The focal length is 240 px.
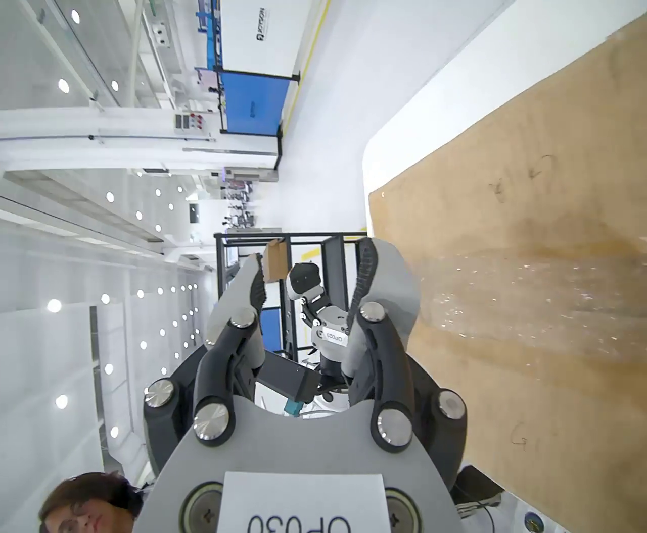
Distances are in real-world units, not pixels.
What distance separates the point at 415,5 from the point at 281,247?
153.7 cm

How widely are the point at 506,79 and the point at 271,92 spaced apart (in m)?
4.22

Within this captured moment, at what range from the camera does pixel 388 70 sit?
1.49 meters

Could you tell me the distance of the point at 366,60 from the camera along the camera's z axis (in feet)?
5.63

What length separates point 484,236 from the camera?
0.486 feet

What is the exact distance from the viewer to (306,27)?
2.74m

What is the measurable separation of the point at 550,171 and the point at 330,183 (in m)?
2.61

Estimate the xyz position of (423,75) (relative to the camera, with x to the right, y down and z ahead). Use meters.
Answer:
(0.598, -0.994, 1.230)

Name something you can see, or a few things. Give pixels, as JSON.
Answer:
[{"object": "box", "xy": [530, 201]}]

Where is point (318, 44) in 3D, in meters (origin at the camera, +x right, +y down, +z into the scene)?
(0.064, -2.419, 2.567)

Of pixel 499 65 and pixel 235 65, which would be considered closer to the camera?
pixel 499 65

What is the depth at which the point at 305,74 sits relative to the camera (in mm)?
3081

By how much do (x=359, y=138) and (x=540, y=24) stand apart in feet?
6.28

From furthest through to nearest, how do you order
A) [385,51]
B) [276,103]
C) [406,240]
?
[276,103] > [385,51] > [406,240]

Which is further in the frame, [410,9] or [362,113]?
[362,113]

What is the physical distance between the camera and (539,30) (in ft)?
0.69

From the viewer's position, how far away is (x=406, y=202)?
21.8 cm

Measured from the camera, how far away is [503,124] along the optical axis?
127mm
